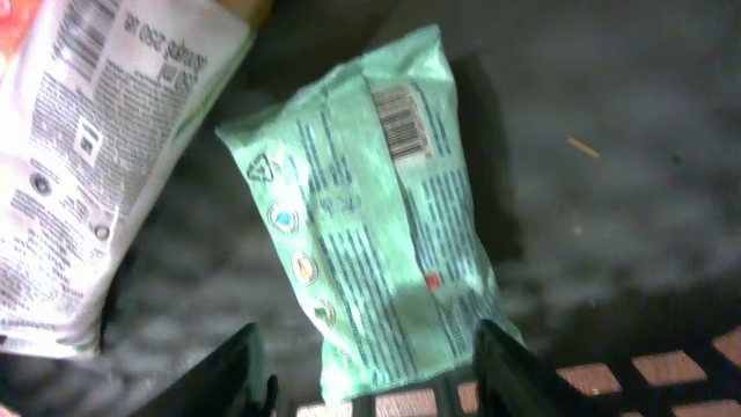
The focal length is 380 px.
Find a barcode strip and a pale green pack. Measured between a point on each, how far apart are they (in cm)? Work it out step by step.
Barcode strip: pixel (402, 126), depth ~ 11.8 cm
Pale green pack: pixel (349, 155), depth ~ 11.8 cm
Gap in the image plane ~ 1.9 cm
Depth gap = 11.8 - 11.8 = 0.0 cm
Straight-line distance = sqrt(gap in the image plane**2 + depth gap**2) = sqrt(1.9**2 + 0.0**2) = 1.9 cm
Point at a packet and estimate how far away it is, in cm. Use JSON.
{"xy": [122, 67], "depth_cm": 10.0}
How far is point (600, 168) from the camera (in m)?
0.151
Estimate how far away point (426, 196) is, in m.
0.123
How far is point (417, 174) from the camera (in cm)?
12.1
